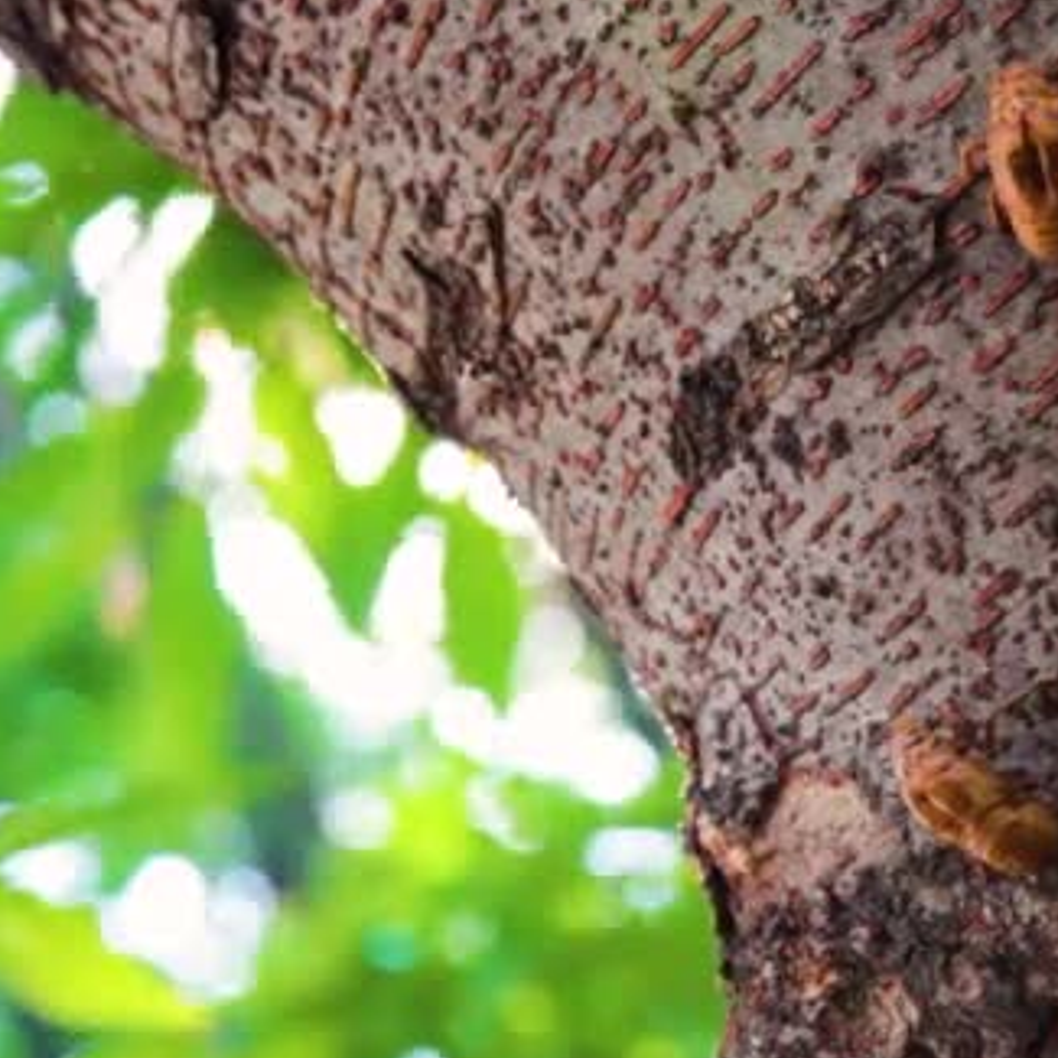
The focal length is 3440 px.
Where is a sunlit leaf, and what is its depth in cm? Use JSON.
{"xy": [480, 603], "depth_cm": 87.2}
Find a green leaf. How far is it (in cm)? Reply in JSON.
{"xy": [66, 535], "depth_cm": 90.5}
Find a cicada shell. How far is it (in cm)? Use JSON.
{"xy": [1040, 161], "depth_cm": 48.8}
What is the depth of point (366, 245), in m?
0.59
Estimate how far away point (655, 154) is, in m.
0.53
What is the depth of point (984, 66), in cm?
50.9
